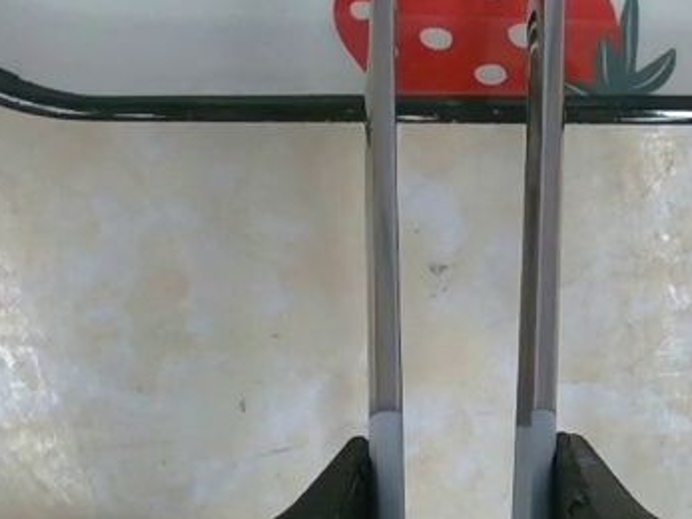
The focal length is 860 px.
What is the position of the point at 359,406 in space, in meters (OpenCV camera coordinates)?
(0.004, 0.040, 0.234)

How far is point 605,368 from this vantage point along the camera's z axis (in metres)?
0.233

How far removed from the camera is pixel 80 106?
19.8 cm

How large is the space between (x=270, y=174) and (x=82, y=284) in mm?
54

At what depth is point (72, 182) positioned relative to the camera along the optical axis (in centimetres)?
22.0

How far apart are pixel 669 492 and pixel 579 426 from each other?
0.122 ft

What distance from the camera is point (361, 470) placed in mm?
123

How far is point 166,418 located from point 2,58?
0.095m

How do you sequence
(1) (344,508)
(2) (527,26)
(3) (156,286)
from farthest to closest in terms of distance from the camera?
(3) (156,286) > (2) (527,26) > (1) (344,508)

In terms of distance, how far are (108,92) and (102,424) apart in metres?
0.087

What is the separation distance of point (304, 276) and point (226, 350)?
0.093 ft

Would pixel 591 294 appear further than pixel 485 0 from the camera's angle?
Yes

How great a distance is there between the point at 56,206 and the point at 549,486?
0.148 meters

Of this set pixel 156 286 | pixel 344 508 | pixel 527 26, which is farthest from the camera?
pixel 156 286

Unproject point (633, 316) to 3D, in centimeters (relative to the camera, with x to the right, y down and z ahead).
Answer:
(7.9, 1.5, 22.9)

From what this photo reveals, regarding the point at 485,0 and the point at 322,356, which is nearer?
the point at 485,0

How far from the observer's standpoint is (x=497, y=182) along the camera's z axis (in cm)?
22.1

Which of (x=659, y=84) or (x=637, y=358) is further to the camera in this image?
(x=637, y=358)

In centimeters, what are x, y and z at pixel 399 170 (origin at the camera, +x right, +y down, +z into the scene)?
(1.4, -2.2, 22.0)

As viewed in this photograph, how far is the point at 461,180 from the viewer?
221 millimetres

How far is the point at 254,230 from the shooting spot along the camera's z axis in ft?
0.732

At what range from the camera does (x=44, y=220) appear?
22.2 centimetres

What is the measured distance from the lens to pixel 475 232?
0.223m
